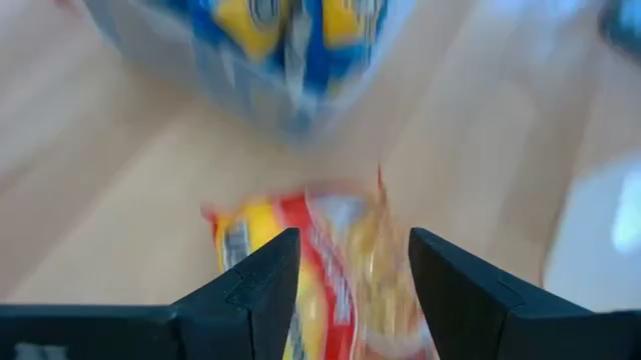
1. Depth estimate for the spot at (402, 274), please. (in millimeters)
218
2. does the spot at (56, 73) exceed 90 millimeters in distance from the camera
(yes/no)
yes
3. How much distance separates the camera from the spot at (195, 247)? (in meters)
0.199
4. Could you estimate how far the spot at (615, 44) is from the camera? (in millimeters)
334
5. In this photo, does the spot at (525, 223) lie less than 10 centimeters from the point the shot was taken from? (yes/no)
no
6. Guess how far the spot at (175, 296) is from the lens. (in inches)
7.4
